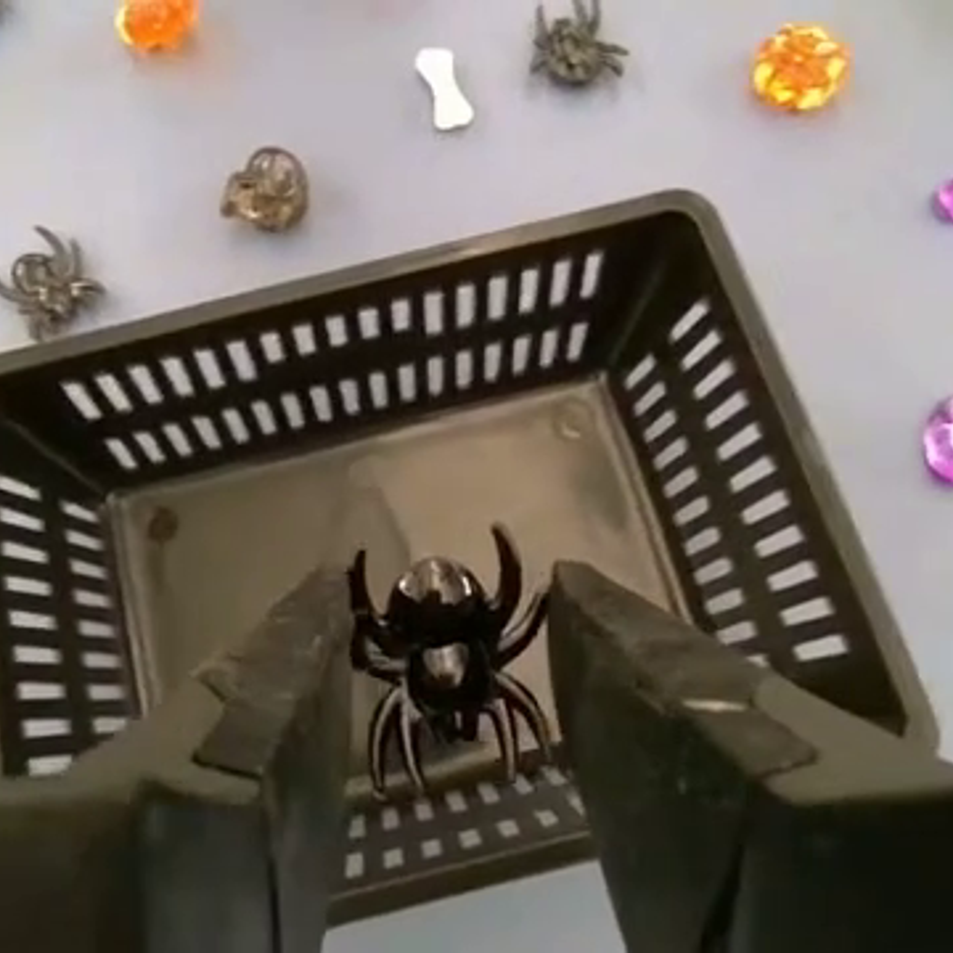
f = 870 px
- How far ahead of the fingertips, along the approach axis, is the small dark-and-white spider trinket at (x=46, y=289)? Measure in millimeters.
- About 137 mm, forward only.
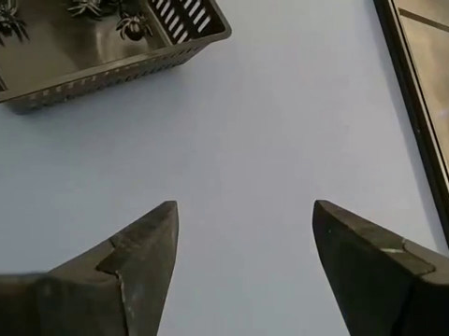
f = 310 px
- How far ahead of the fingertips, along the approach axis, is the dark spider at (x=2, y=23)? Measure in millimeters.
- About 117 mm, forward only.
